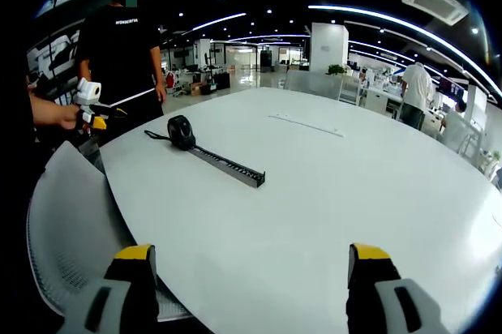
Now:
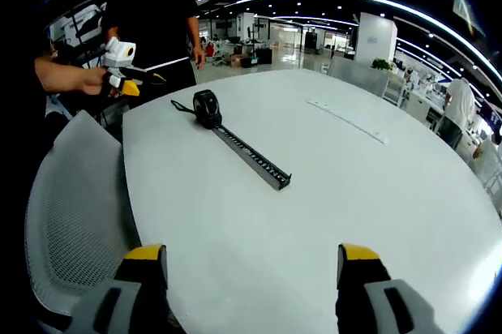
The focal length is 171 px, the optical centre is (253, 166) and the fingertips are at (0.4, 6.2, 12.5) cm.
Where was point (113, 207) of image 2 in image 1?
[108, 224]
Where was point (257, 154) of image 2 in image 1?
[232, 163]
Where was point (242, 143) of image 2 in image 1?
[218, 156]
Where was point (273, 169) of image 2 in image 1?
[249, 172]
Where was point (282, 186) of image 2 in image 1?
[259, 184]
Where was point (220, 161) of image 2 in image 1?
[200, 175]
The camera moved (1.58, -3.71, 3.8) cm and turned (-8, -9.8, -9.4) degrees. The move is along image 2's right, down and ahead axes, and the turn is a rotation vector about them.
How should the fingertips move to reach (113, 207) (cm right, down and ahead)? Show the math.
In image 1: (108, 224)
Lens distortion: too large to triangulate
Depth by eye ≈ 21.7 cm
Right of the camera ≈ -24.3 cm
Down from the camera ≈ 7.2 cm
Offset = (right, down, depth) − fingertips = (-24.3, 7.2, 21.7) − (0.4, 6.2, 12.5) = (-24.7, 1.0, 9.2) cm
Between the fingers? no
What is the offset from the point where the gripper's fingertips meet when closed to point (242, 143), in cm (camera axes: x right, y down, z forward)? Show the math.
In image 1: (218, 156)
Lens distortion: small
Corrected for the turn = (218, 156) rotated by (8, 9.8, 9.4) degrees = (251, 129)
Shift in y = 129 − 143 = -14 px
Pixels from centre = 129 − 166 = -37 px
Depth = (focal length × move down − pixels from centre × move ahead) / shift = (171 × (-3.71) − (-37) × 3.8) / (-14) = (-634.41 − (-140.6)) / (-14) = -493.81 / (-14) = 35.3 cm
Right of the camera ≈ -2.3 cm
Down from the camera ≈ -4.9 cm
Offset = (right, down, depth) − fingertips = (-2.3, -4.9, 35.3) − (0.4, 6.2, 12.5) = (-2.7, -11.1, 22.8) cm
Between the fingers? no
